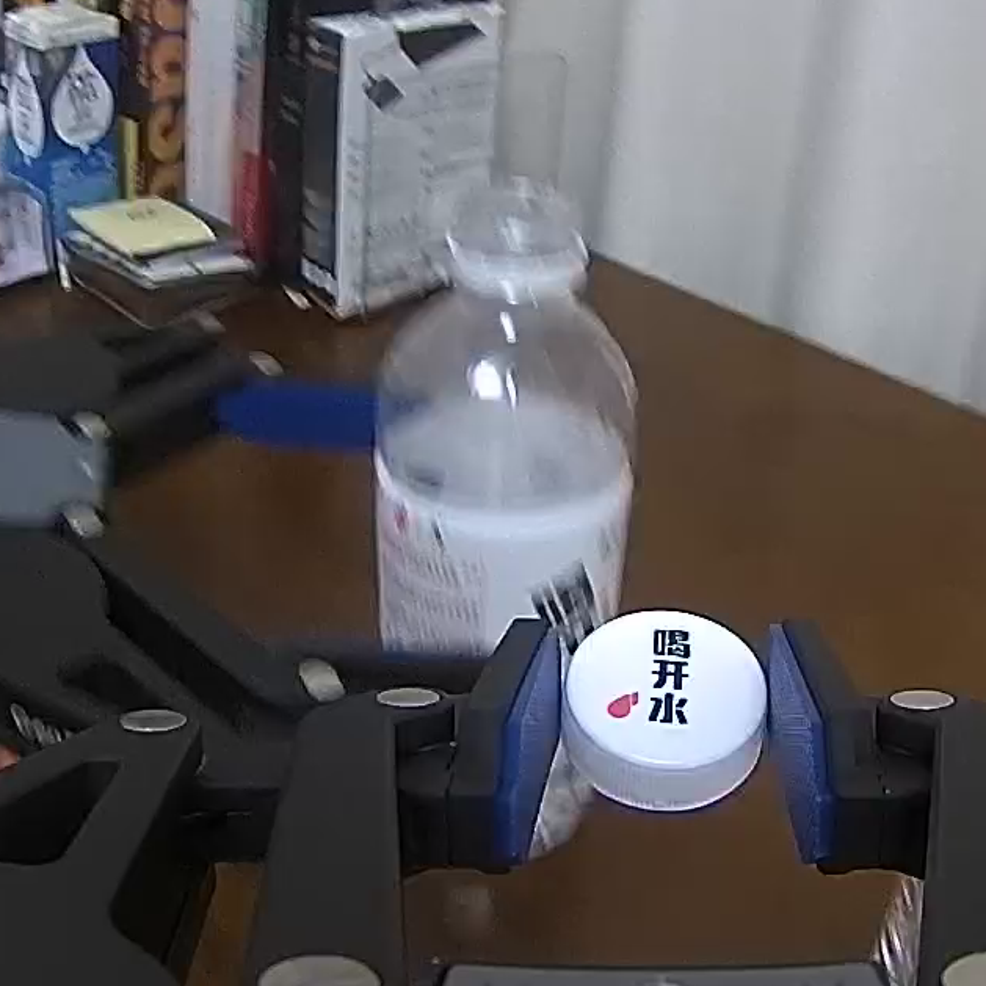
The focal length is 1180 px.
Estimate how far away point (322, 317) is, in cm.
57.0
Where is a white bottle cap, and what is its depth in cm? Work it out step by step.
Location: (665, 695)
Edge pixels: (658, 811), (671, 612)
Size in the image = sqrt((671 - 658)^2 + (811 - 612)^2) = 199 px
True size: about 2.2 cm
Distance from the camera = focal length * true size / size in the image = 1180 * 2.2 / 199 = 13.0 cm
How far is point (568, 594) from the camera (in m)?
0.250
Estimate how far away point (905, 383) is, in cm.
59.4
